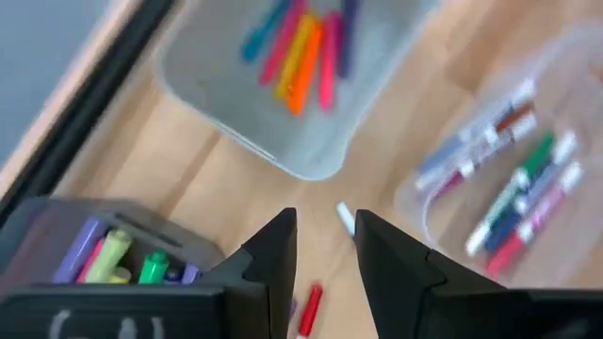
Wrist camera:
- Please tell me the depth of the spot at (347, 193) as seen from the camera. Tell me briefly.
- Estimated at 27.7 centimeters.
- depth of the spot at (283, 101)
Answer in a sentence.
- The camera is 26.8 centimeters from the spot at (283, 101).
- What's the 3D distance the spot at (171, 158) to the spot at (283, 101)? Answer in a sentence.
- That's roughly 10.9 centimeters.
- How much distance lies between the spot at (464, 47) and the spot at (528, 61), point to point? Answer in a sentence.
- My estimate is 6.4 centimeters.
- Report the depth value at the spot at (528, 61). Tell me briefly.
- Depth: 28.7 centimeters.
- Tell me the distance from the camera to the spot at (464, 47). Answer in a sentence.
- The depth is 28.2 centimeters.
